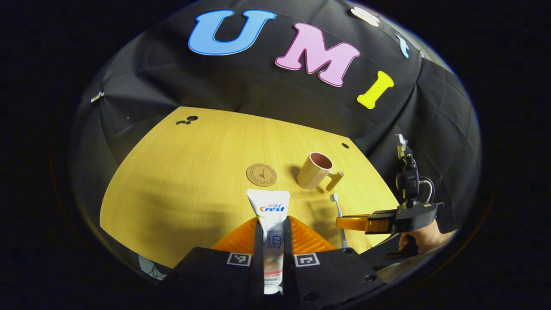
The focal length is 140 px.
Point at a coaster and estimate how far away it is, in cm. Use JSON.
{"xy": [261, 173], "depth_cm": 40.8}
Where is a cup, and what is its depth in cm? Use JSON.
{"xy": [316, 168], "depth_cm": 35.5}
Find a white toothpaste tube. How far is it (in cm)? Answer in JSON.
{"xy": [268, 200], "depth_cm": 12.3}
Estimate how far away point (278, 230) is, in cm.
11.8
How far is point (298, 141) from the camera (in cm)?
62.0
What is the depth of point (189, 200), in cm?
26.9
